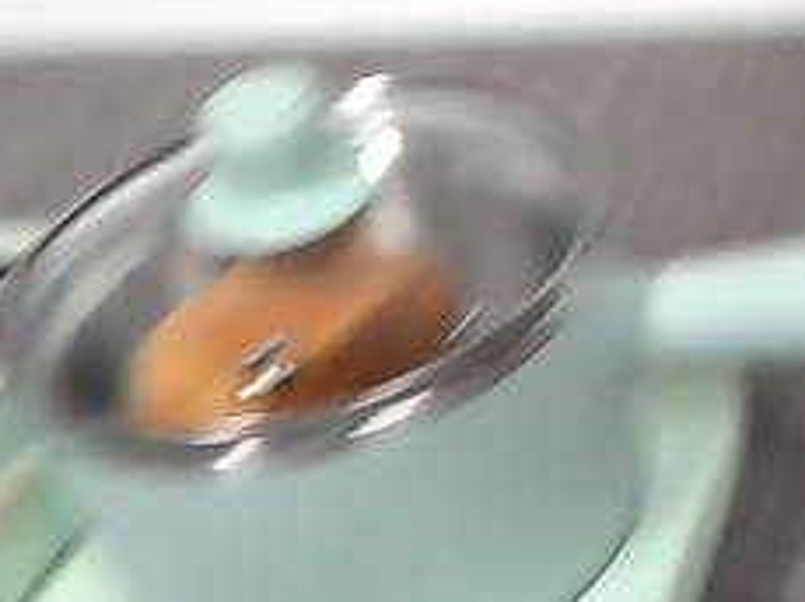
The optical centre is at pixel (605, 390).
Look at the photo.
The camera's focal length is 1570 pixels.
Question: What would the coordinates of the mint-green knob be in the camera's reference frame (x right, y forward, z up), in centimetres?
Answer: -7.8, 38.3, 5.0

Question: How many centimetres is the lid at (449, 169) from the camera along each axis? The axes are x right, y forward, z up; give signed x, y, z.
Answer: -4.4, 44.2, 6.2

